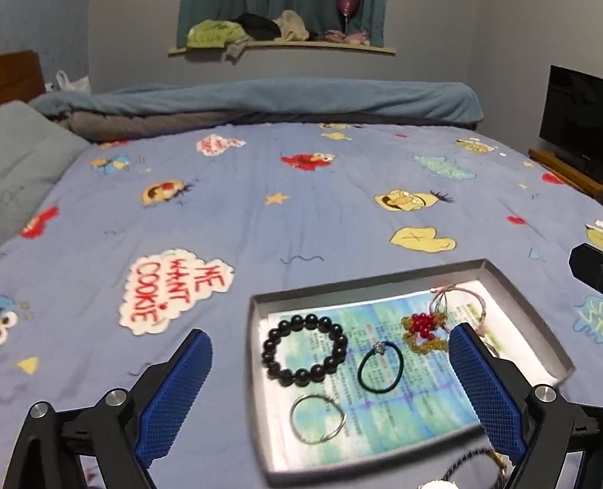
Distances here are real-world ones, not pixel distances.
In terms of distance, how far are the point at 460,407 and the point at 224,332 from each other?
0.25 metres

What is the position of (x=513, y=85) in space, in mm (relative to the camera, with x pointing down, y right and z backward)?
(-1088, 1395, -1559)

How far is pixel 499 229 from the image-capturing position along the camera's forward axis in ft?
1.56

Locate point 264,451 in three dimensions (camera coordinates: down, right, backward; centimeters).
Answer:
(15.2, -3.1, -19.6)

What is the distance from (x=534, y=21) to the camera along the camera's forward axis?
1.20 metres

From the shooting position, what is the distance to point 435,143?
35.09 inches

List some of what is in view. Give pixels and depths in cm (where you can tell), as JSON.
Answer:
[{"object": "black bead bracelet", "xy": [305, 350]}, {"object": "silver ring", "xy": [317, 418]}, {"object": "dark hair tie", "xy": [381, 367]}, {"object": "dark beaded strand", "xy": [472, 469]}, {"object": "grey tray", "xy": [258, 367], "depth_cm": 27.8}]

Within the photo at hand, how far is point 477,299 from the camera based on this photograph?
339 mm

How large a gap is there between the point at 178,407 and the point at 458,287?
362mm

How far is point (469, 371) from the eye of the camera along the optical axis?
8.7cm

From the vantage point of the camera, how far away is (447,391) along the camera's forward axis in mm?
247

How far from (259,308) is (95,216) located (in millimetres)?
432

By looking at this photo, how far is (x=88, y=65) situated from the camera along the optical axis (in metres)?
1.62

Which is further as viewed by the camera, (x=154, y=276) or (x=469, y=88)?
(x=469, y=88)

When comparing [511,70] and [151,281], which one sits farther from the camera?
[511,70]

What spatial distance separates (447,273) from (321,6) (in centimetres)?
280.8

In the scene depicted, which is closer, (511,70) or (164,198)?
(164,198)

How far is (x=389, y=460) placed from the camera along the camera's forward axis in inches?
7.80
